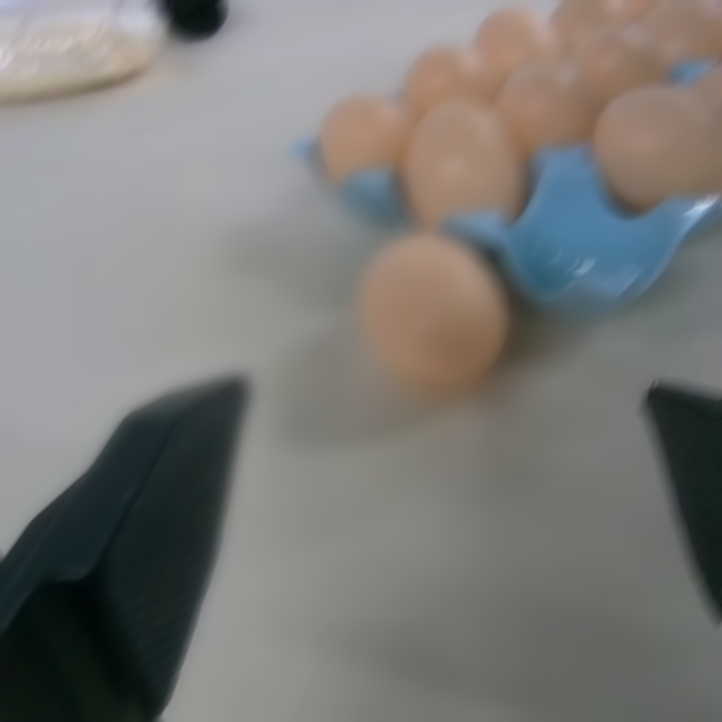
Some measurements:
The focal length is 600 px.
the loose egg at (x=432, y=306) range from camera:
0.155 meters
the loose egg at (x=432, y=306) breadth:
0.039 meters
